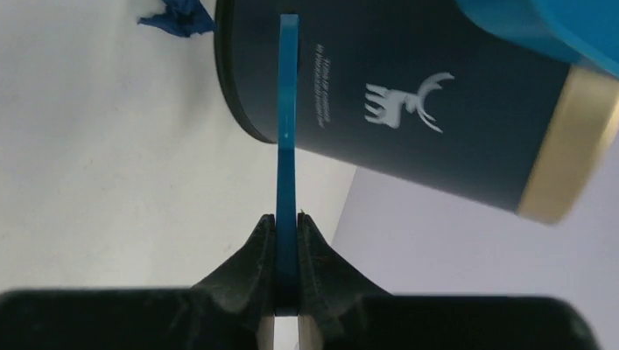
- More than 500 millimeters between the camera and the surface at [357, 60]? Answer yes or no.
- no
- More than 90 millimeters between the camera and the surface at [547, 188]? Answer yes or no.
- yes
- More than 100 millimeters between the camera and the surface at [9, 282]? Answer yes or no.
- yes
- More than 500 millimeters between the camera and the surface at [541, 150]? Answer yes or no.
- no
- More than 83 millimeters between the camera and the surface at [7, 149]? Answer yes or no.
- yes
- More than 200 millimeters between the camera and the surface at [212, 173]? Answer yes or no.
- yes
